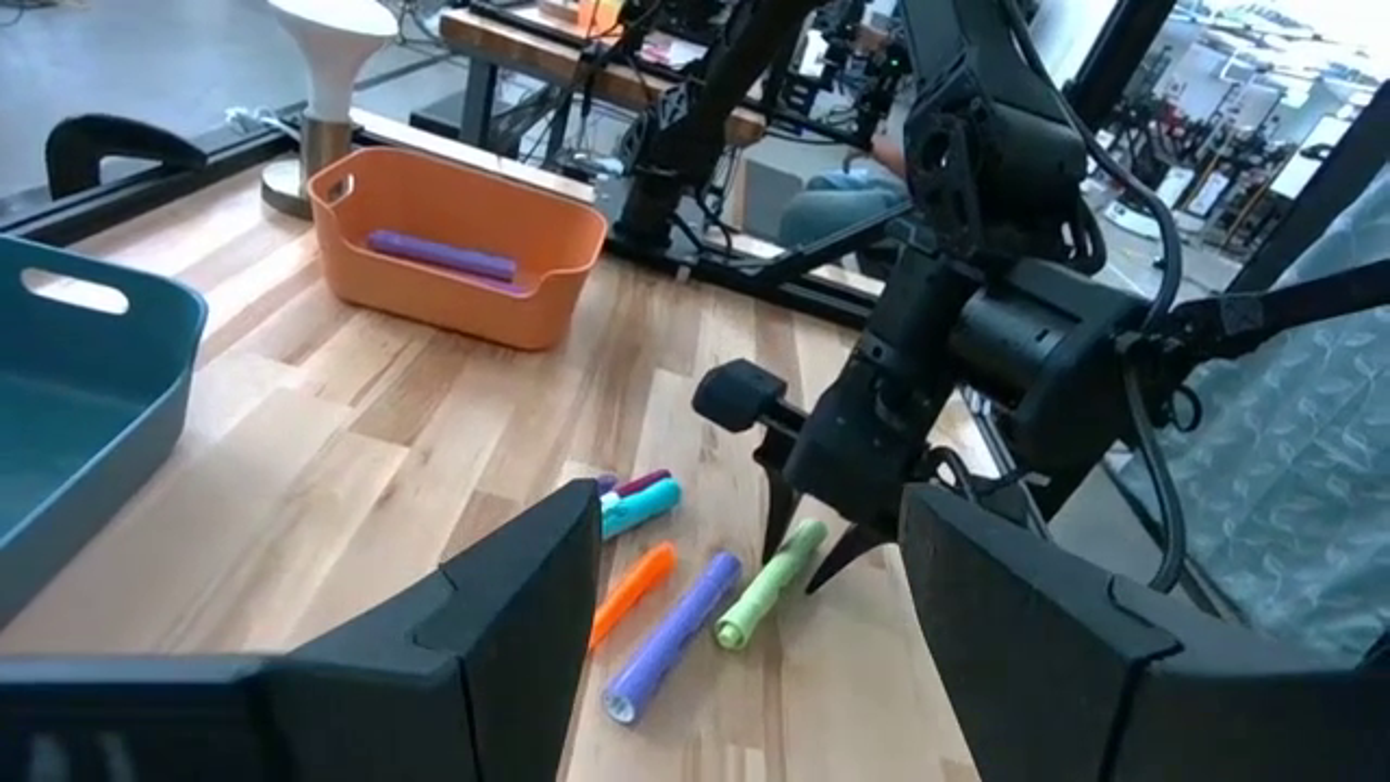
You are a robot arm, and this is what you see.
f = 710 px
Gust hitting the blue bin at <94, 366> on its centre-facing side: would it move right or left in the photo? left
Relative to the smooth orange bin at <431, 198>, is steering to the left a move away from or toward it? toward
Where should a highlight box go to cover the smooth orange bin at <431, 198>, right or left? left
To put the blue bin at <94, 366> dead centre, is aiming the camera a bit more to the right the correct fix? no
